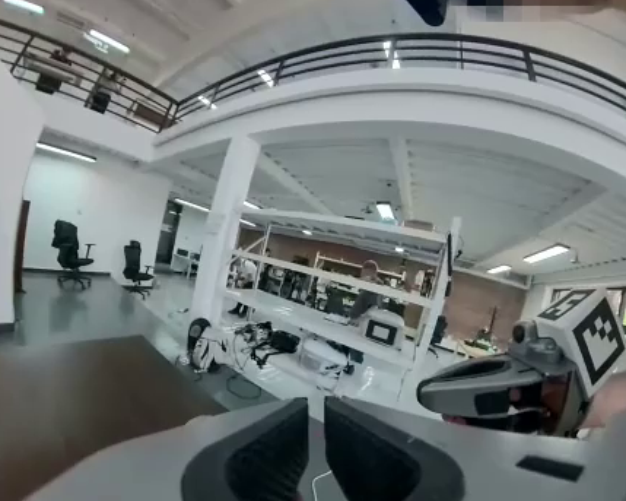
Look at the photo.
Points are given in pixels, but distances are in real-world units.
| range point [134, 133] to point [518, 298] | 8.9 metres |
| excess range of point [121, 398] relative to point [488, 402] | 0.3 metres |
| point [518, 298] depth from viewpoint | 4.3 metres |
